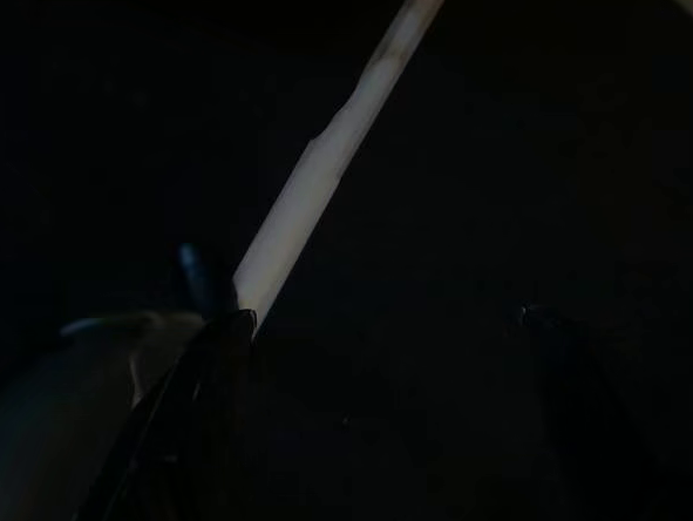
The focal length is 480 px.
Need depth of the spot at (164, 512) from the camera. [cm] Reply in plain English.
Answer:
The depth of the spot at (164, 512) is 6.7 cm.
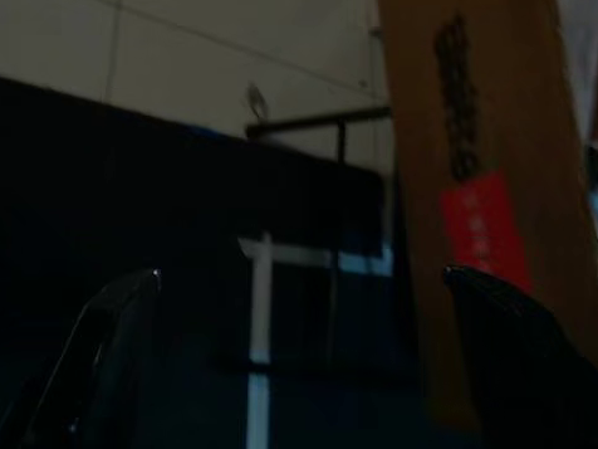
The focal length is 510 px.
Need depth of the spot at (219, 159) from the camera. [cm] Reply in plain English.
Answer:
The depth of the spot at (219, 159) is 87.9 cm.
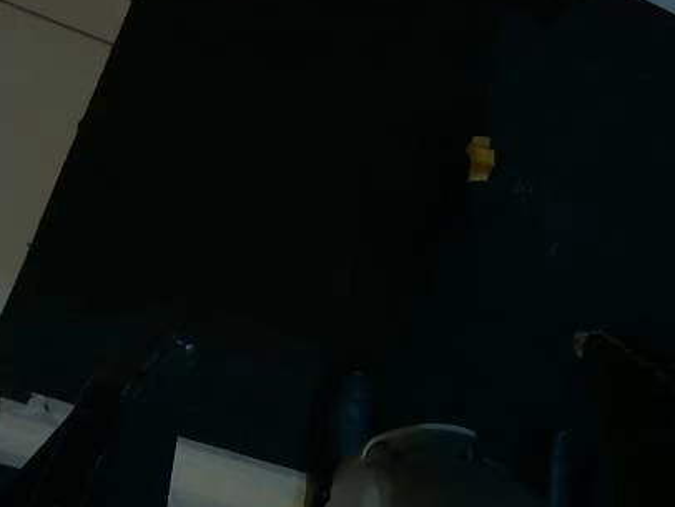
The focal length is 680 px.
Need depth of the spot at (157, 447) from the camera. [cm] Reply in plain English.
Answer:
The depth of the spot at (157, 447) is 9.2 cm.
